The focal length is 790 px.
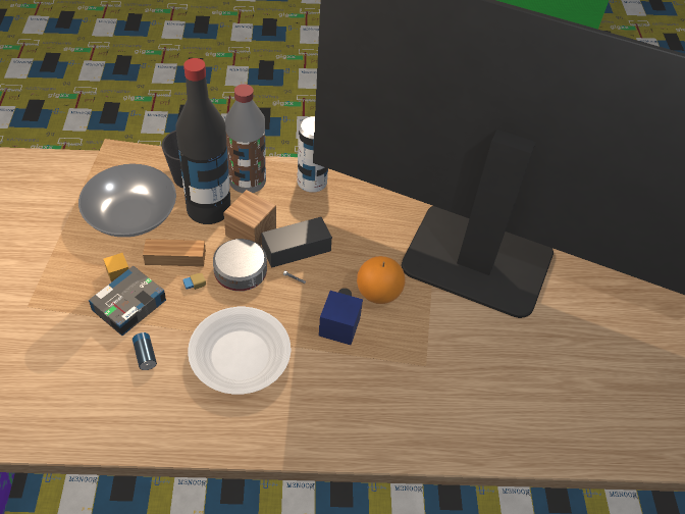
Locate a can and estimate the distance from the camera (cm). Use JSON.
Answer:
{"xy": [240, 264], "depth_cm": 123.6}

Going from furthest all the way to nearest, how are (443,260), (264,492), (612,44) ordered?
1. (264,492)
2. (443,260)
3. (612,44)

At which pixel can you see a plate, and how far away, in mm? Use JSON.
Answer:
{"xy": [239, 350], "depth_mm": 1174}

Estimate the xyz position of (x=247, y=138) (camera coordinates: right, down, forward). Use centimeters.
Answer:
(-15.4, -19.2, 127.7)

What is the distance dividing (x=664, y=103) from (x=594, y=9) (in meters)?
1.70

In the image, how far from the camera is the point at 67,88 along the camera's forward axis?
2.55 m

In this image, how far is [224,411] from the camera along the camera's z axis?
1115mm

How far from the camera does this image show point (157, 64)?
264.9 centimetres

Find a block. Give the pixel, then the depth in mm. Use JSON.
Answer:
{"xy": [174, 252], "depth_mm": 1253}

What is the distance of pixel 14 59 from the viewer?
2622mm

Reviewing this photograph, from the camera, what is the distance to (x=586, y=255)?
3.953 ft

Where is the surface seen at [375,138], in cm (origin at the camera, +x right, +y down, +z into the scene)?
(5.0, -18.0, 120.8)

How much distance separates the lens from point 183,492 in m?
1.74

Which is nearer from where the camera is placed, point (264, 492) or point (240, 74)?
point (264, 492)

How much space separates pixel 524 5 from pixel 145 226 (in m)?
1.66

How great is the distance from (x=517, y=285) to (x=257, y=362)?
0.43 m

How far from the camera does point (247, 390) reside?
1117mm

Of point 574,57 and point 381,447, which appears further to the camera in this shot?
point 381,447

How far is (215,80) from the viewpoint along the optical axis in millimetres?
2617

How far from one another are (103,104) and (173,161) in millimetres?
1330
